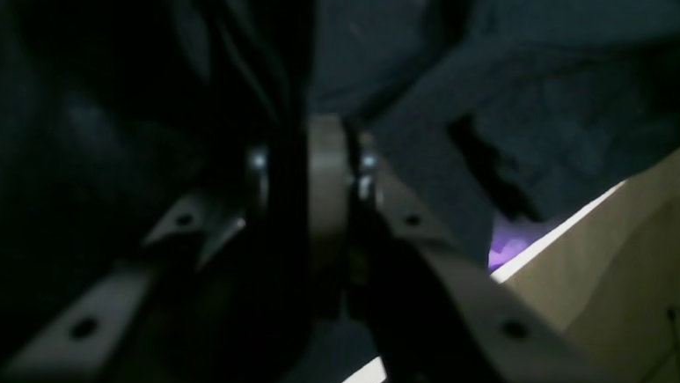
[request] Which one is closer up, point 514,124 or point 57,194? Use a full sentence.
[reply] Between point 514,124 and point 57,194, the one closer to the camera is point 57,194.
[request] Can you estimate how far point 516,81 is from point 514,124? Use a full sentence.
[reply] distance from point 514,124 to point 516,81 is roughly 1.9 cm
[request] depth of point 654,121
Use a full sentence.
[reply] In camera coordinates, point 654,121 has a depth of 28.3 cm.
